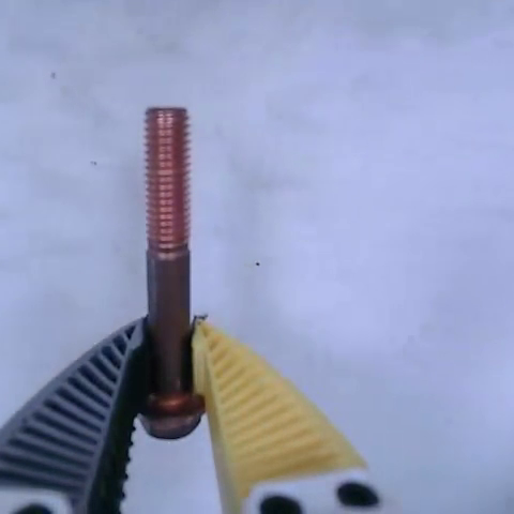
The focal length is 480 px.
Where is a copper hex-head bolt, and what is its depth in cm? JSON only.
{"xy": [171, 414], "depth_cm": 12.3}
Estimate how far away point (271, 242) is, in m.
0.161
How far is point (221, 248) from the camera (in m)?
0.163
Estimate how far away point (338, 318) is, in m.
0.171
